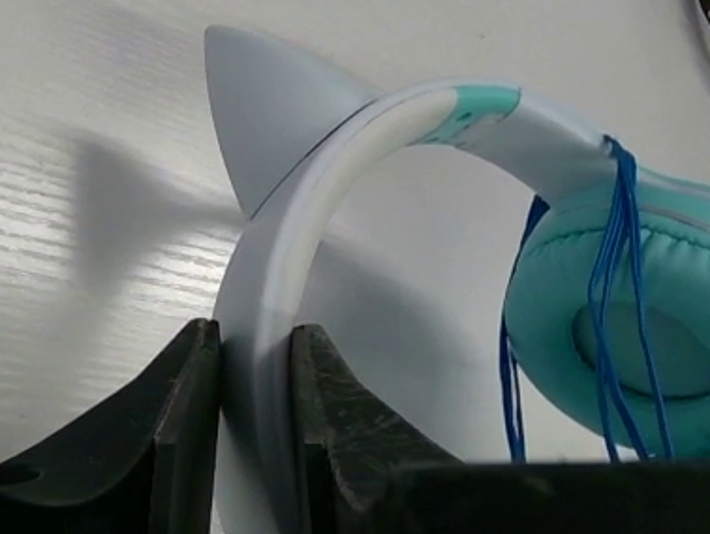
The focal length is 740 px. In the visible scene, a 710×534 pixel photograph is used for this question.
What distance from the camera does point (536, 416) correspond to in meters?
0.315

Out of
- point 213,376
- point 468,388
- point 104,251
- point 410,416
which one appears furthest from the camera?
point 468,388

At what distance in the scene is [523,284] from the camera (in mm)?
218

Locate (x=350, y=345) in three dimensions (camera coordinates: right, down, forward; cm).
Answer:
(-0.2, 2.7, 26.1)

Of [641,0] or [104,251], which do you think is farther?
[641,0]

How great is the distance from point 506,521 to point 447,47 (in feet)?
1.010

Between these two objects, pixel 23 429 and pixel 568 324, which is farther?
pixel 568 324

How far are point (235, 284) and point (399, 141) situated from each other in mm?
54

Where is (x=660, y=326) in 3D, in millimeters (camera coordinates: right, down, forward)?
(80, 16, 202)

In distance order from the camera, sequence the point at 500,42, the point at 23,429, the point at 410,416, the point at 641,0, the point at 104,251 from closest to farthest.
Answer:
the point at 23,429
the point at 104,251
the point at 410,416
the point at 500,42
the point at 641,0

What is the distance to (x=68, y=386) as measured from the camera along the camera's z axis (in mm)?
198

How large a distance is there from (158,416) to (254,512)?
0.044 metres

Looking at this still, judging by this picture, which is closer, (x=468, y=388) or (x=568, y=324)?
(x=568, y=324)

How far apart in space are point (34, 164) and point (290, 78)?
8.0 cm

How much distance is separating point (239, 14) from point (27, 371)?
142mm

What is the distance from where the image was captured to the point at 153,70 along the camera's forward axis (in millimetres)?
230

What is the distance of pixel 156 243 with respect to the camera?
0.221m

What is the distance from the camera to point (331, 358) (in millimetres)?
120

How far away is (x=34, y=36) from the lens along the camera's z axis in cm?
20.7

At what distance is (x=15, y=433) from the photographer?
0.187 metres

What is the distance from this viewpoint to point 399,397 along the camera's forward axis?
0.888 feet

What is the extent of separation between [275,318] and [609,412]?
0.126m

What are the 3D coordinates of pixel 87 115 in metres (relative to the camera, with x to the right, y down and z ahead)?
(-0.080, -0.045, 0.214)
